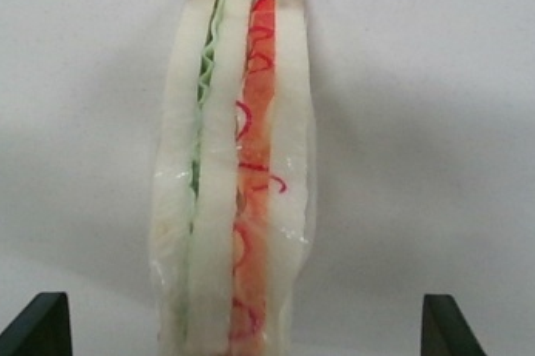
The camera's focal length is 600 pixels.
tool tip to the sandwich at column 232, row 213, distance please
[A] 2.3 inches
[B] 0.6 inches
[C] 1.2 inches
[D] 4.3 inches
C
